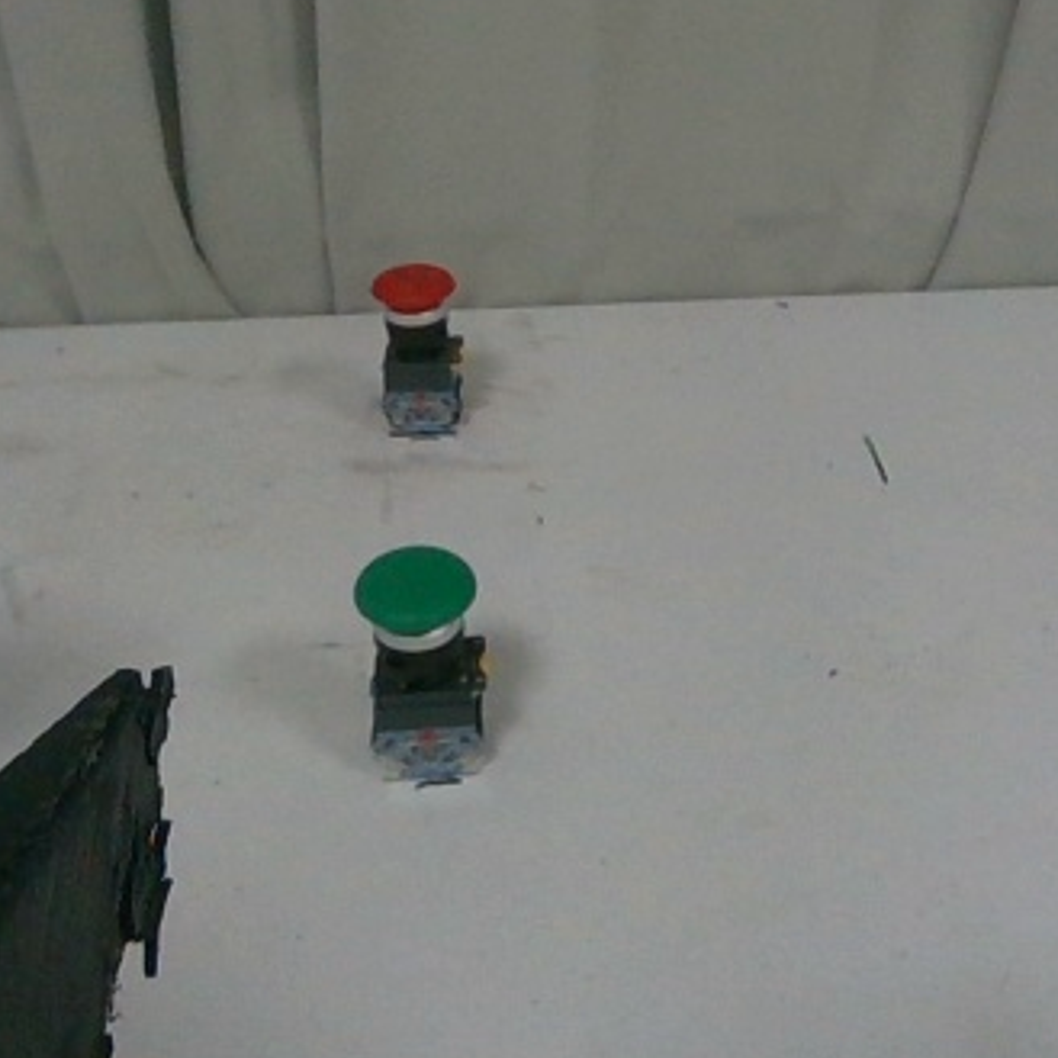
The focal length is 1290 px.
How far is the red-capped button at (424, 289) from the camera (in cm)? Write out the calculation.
True size ≈ 3.7 cm
Edges: (374, 289), (455, 289)
Apparent size = 455 - 374 = 81 px
Depth = focal length × true size / apparent size = 1290 × 3.7 / 81 = 58.9 cm
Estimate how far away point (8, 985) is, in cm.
7.6
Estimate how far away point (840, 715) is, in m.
0.449
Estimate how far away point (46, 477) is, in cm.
59.0
